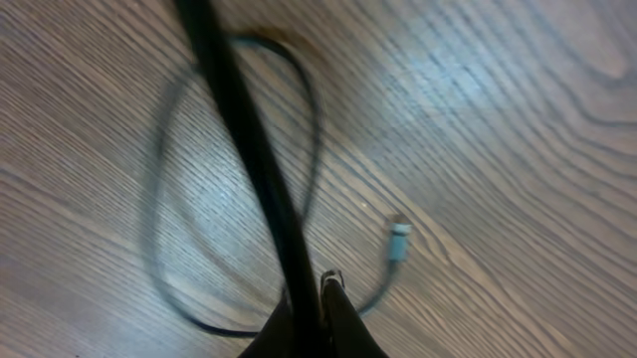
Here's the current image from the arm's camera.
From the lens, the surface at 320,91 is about 17.0 centimeters away.
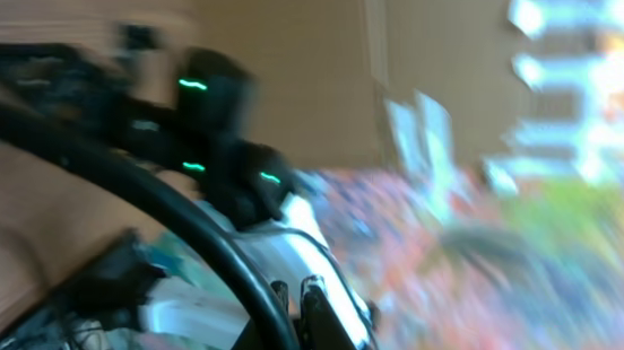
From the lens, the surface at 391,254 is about 105.7 centimeters away.
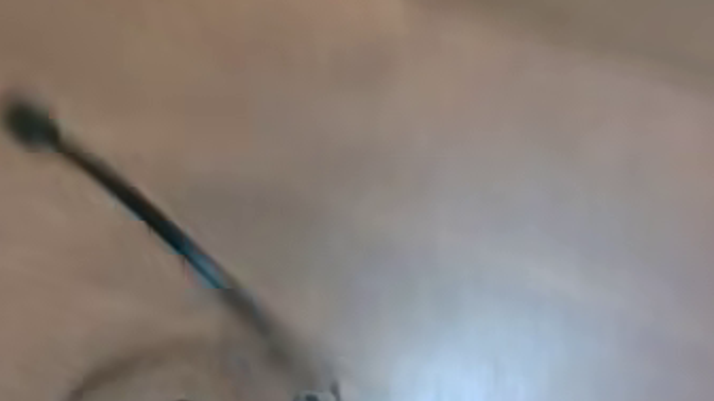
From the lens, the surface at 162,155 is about 43.2 centimeters away.
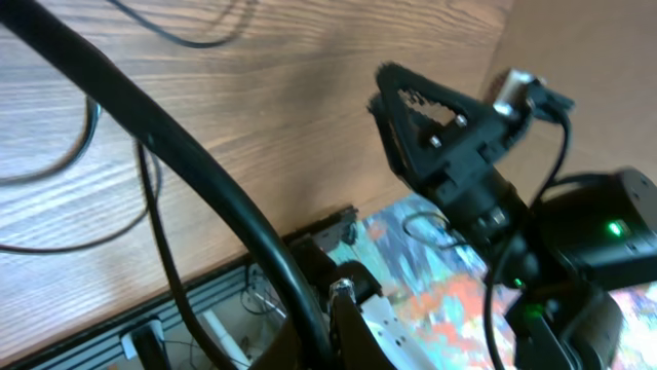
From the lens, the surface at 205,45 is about 31.8 centimeters away.
